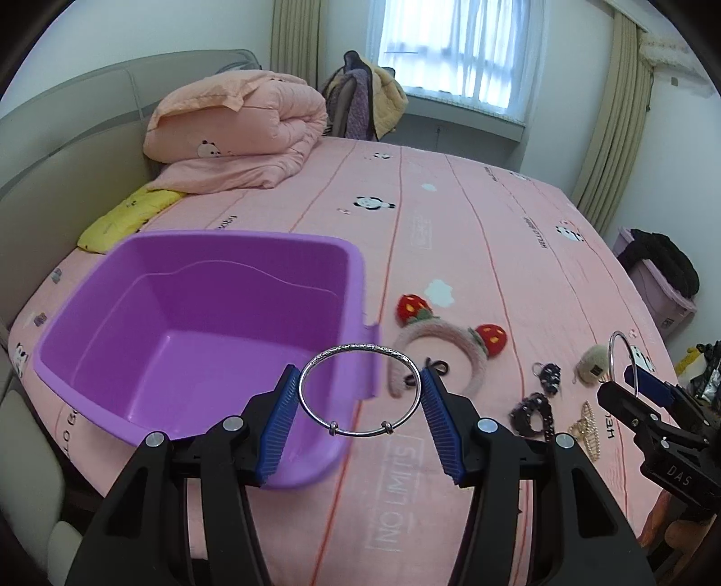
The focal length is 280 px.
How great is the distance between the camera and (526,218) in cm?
85.5

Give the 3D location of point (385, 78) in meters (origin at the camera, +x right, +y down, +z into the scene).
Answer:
(0.153, -1.427, 1.339)

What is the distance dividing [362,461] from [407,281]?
0.356m

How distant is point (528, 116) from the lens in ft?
5.459

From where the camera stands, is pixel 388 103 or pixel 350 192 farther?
pixel 388 103

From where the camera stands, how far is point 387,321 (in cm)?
46.7

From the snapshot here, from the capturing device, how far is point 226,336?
40.5 centimetres

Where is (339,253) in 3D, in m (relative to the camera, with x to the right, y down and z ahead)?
(-0.023, -0.052, 0.294)

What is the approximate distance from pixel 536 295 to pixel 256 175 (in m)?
0.907

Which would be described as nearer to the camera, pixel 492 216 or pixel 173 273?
pixel 173 273

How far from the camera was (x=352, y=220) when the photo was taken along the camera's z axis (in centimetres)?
71.1

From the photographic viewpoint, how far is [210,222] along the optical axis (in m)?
0.681

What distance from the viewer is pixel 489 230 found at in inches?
29.31

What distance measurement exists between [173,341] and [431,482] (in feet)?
1.476

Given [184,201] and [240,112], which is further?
[184,201]

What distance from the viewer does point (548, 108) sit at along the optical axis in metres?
1.461

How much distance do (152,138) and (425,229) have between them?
105.7 cm

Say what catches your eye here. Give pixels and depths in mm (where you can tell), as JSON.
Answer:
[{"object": "thin silver bangle", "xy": [360, 390]}, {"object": "fuzzy strawberry headband", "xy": [446, 336], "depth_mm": 438}, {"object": "empty purple bin", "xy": [135, 392], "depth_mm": 305}]
